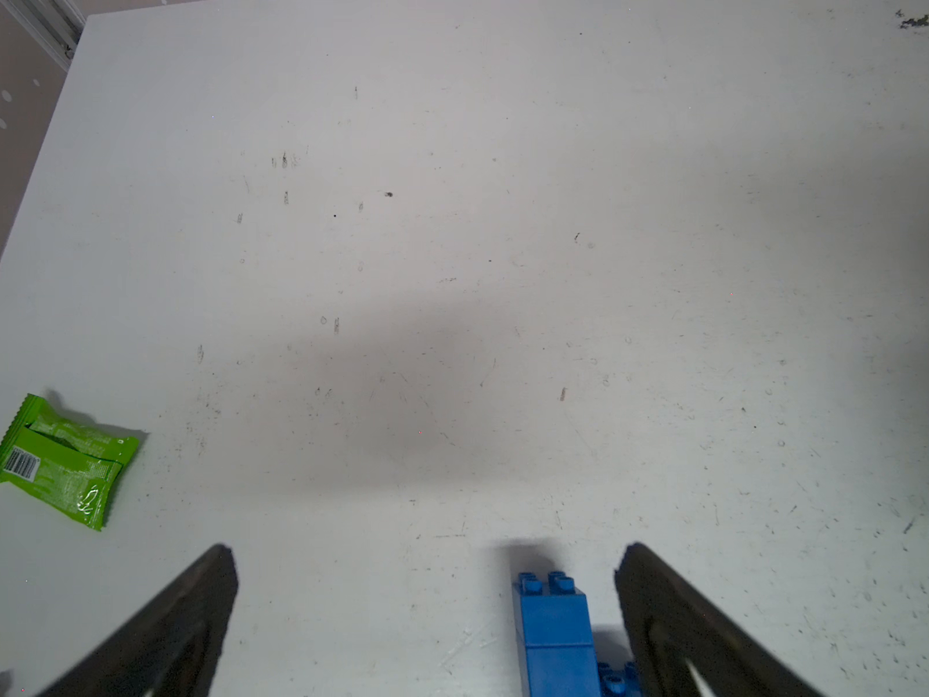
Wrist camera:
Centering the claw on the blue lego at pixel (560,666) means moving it six centimetres to the right and twelve centimetres down.
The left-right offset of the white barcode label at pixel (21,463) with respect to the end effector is twenty-five centimetres to the left.
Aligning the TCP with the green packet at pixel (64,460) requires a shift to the left.
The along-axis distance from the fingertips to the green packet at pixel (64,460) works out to twelve centimetres.
